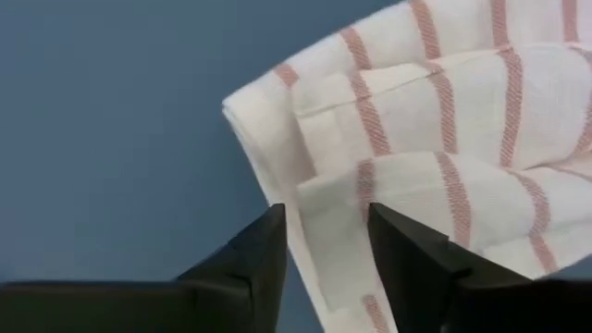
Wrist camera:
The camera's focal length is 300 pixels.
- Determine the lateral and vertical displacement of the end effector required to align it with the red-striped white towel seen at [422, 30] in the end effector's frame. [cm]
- Right: 4 centimeters, then up: 7 centimeters.
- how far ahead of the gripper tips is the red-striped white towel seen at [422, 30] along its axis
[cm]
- 4 centimeters.
